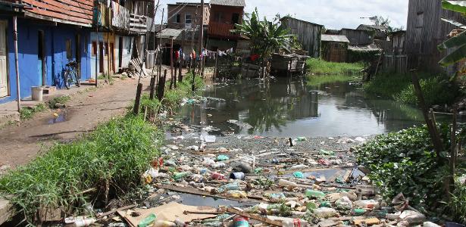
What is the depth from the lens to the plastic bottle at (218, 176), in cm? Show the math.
Edges: (211, 175), (224, 176)
Real span across the view ~ 24.4 cm
Span in pixels = sqrt((224 - 211)**2 + (176 - 175)**2) = 13 px
Focal length ~ 450 px
Depth = focal length * real span / span in pixels = 450 * 24.4 / 13 = 844.6 cm
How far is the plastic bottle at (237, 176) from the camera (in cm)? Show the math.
Edges: (229, 176), (245, 176)
Real span across the view ~ 28.5 cm
Span in pixels = 245 - 229 = 16 px
Depth = focal length * real span / span in pixels = 450 * 28.5 / 16 = 801.6 cm
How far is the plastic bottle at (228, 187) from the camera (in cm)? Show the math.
Edges: (218, 188), (239, 185)
Real span across the view ~ 35.0 cm
Span in pixels = sqrt((239 - 218)**2 + (188 - 185)**2) = 21 px
Depth = focal length * real span / span in pixels = 450 * 35.0 / 21 = 750.0 cm
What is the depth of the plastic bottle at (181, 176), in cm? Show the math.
Edges: (173, 178), (190, 172)
Real span across the view ~ 32.3 cm
Span in pixels = sqrt((190 - 173)**2 + (178 - 172)**2) = 18 px
Depth = focal length * real span / span in pixels = 450 * 32.3 / 18 = 807.5 cm
